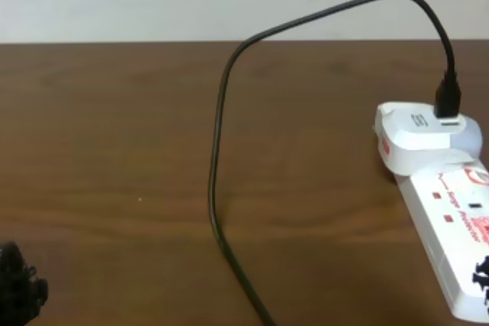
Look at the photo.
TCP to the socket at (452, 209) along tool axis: 7 in
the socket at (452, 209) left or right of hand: right
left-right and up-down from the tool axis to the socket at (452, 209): right: 5 in, down: 4 in
